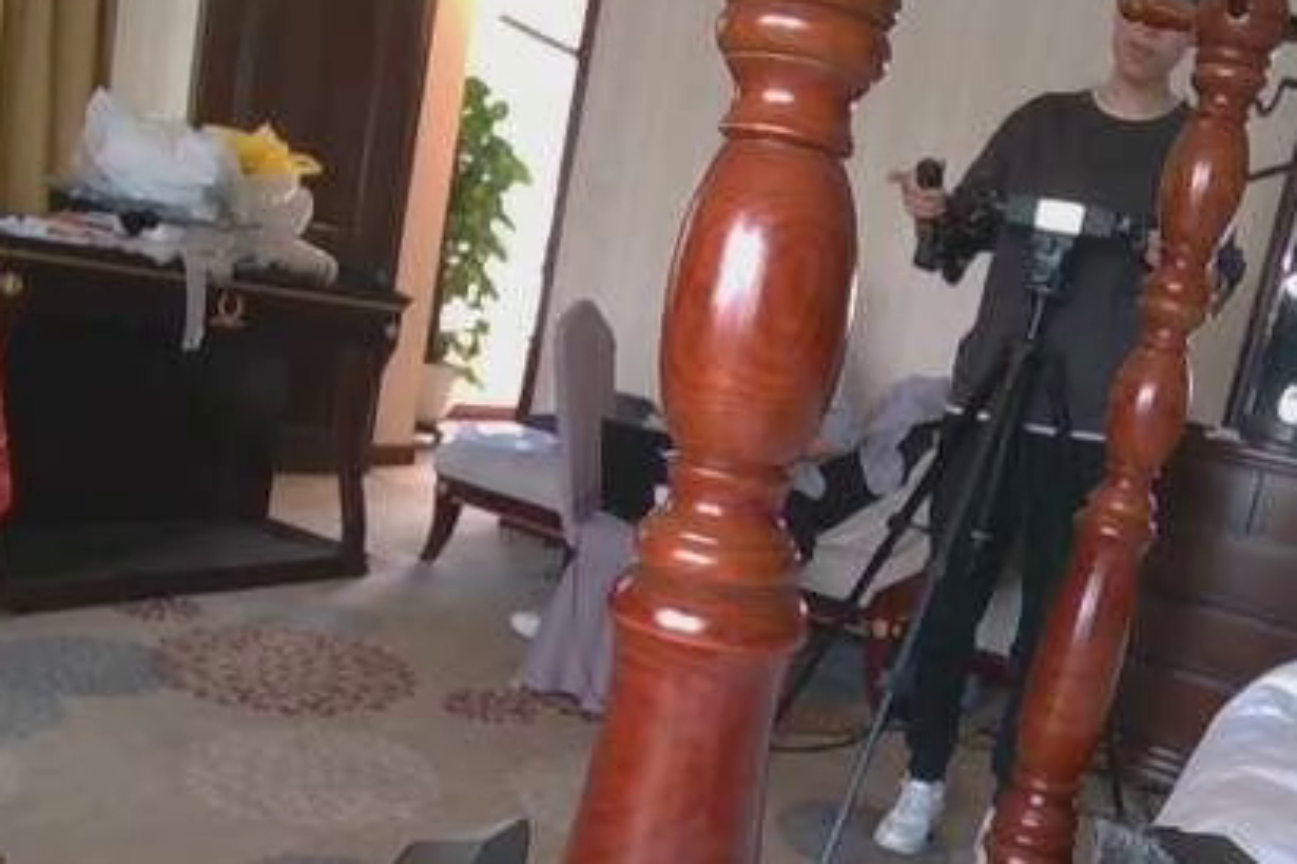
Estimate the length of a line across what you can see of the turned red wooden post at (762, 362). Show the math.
Actual span ≈ 7.3 cm
Edge pixels: (664, 345), (835, 375)
Span in the image = √((835 − 664)² + (375 − 345)²) = 174 px
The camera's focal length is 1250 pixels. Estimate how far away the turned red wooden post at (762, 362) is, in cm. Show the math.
Distance from the camera = focal length × actual span / span in the image = 1250 × 7.3 / 174 = 52.4 cm
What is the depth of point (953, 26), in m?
3.783
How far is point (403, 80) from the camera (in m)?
4.719
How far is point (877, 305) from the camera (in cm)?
397.1
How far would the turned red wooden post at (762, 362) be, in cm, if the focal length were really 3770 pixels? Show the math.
Distance from the camera = focal length × actual span / span in the image = 3770 × 7.3 / 174 = 158.2 cm
